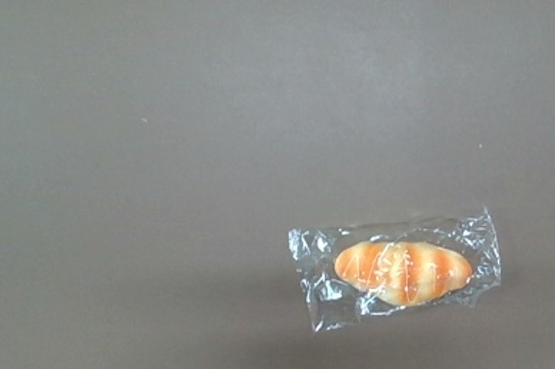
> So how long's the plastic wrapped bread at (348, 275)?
0.201 meters.
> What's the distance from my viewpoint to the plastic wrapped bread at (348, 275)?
0.559 meters.
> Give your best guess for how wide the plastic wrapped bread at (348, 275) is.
0.088 meters.
